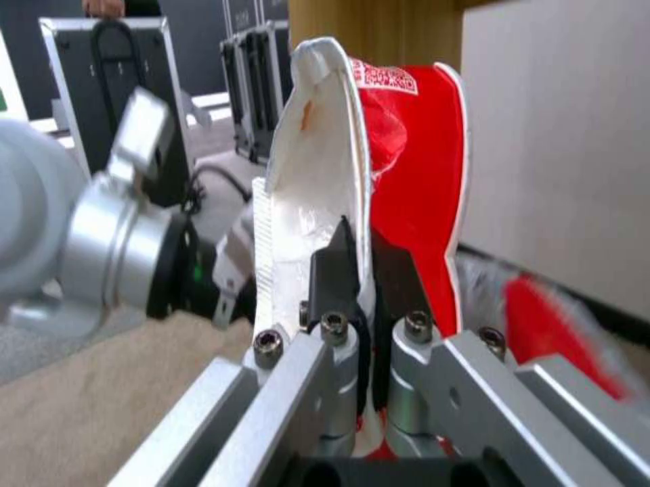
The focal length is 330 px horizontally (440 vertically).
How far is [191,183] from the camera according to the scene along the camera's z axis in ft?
5.702

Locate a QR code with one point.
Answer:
(384,76)

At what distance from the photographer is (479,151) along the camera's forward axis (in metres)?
1.014
